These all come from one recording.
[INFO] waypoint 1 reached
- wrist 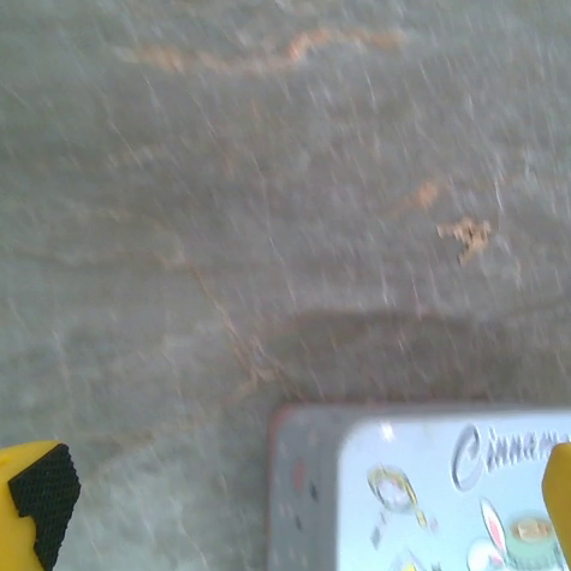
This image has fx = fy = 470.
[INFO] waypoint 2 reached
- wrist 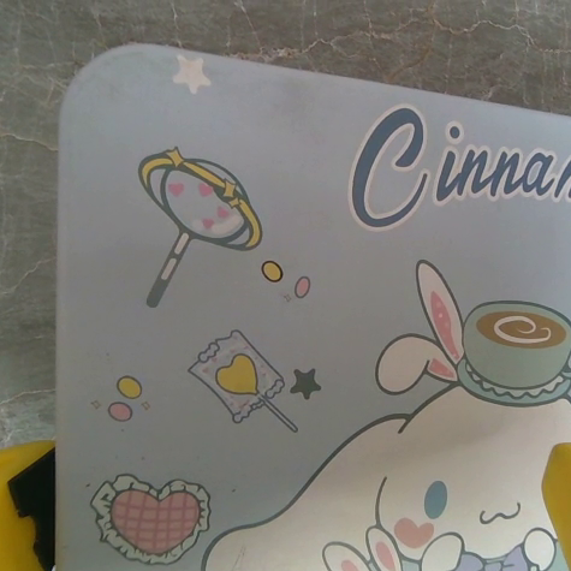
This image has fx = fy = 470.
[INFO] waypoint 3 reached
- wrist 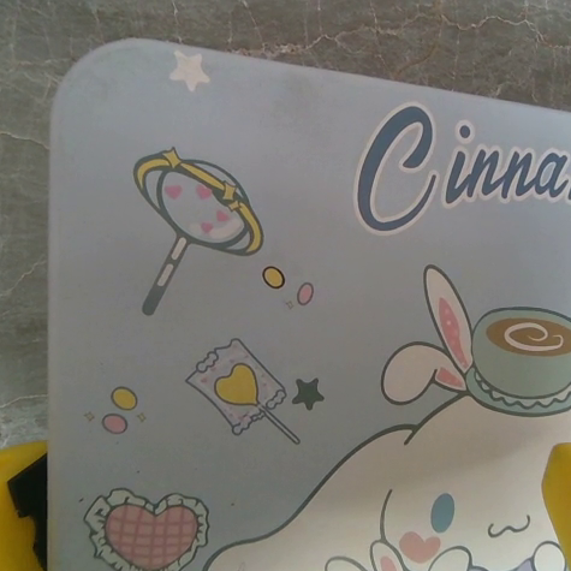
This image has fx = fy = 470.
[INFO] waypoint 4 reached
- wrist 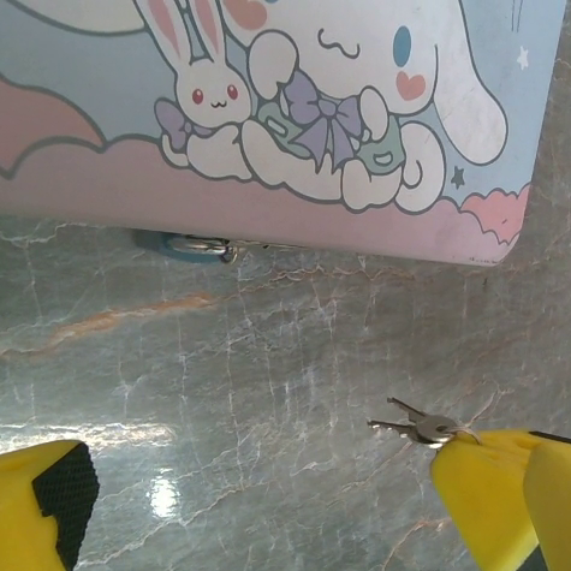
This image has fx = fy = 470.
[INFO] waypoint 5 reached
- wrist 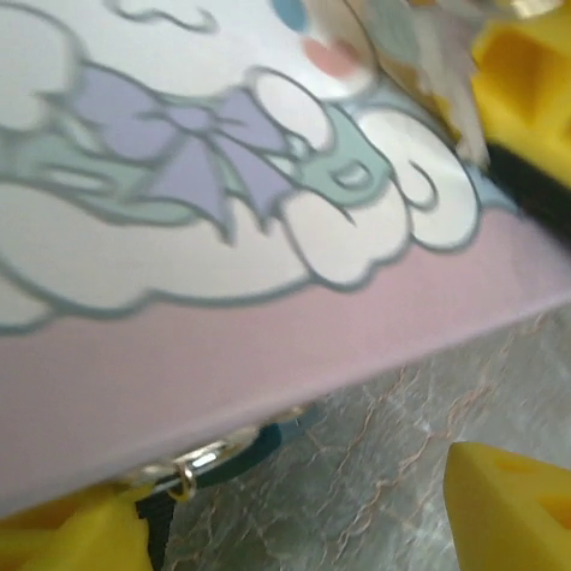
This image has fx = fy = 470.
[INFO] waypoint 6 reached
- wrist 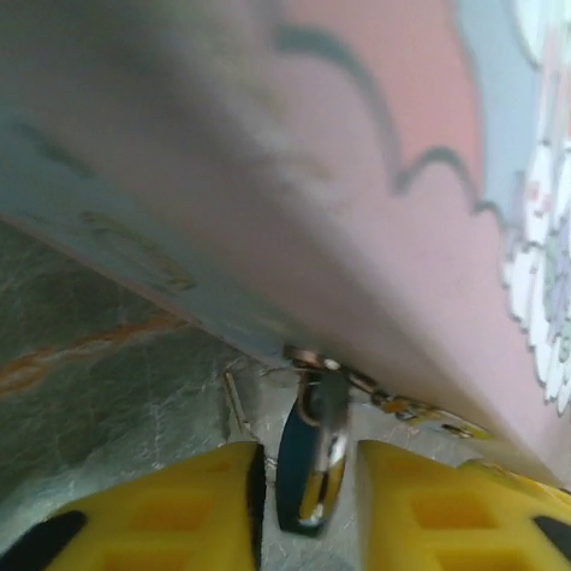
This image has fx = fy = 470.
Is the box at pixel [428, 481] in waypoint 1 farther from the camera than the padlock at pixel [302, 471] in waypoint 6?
yes
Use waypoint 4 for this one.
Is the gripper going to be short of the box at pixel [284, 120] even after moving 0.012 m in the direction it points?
yes
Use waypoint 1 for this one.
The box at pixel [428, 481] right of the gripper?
yes
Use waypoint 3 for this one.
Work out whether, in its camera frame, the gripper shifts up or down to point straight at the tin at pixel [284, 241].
up
